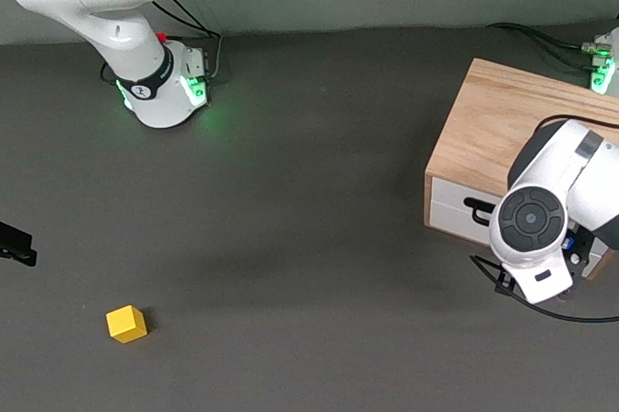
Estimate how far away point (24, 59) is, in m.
1.353
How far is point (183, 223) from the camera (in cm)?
117.9
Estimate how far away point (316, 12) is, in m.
1.307
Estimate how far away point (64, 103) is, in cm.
130.3
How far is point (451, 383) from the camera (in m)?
1.044
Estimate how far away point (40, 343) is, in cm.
110.2
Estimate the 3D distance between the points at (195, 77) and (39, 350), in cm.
65.7
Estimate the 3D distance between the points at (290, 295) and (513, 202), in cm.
61.9
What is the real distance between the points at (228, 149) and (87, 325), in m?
0.463
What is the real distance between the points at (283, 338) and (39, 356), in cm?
46.7
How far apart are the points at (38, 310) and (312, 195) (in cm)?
58.5
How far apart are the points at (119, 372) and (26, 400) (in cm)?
17.5
